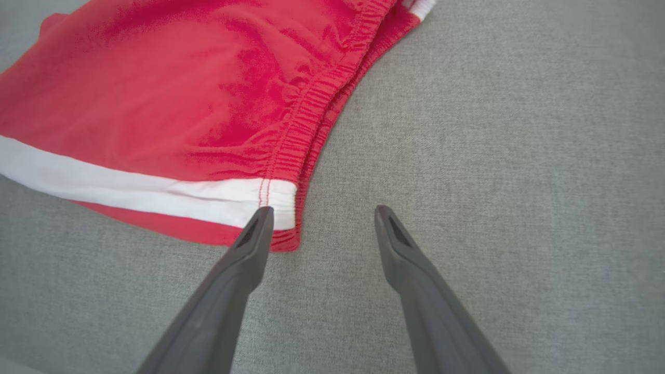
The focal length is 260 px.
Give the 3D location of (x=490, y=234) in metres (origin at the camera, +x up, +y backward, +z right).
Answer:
(-0.025, -0.128, 0.081)

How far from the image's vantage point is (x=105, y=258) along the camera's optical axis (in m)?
0.15

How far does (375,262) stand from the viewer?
13.1cm

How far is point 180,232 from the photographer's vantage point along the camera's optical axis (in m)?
0.14

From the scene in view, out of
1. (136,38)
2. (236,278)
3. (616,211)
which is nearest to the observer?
(236,278)

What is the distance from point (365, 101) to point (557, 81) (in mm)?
117

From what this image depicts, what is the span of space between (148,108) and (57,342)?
15.5cm

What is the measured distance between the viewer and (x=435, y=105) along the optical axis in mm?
151

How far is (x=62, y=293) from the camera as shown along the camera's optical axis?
151 mm

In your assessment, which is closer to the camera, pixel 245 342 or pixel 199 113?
pixel 245 342

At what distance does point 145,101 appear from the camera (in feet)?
0.53

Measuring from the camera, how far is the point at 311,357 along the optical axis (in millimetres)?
125

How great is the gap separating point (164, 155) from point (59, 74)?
145 millimetres

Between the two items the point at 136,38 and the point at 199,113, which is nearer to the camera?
the point at 199,113

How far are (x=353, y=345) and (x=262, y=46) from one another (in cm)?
18.4

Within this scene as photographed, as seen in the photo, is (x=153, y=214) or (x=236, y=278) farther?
(x=153, y=214)

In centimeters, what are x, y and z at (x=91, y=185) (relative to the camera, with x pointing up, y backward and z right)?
(0.0, -15.4, -14.9)

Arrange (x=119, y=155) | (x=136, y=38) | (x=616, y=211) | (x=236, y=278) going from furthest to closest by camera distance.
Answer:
(x=136, y=38)
(x=119, y=155)
(x=616, y=211)
(x=236, y=278)

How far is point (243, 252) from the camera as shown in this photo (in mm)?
81

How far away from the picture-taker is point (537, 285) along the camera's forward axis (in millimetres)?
119

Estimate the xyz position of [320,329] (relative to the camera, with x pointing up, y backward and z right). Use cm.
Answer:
(-7.2, -12.7, -0.5)

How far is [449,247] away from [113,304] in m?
0.19

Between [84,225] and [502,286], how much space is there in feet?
0.81
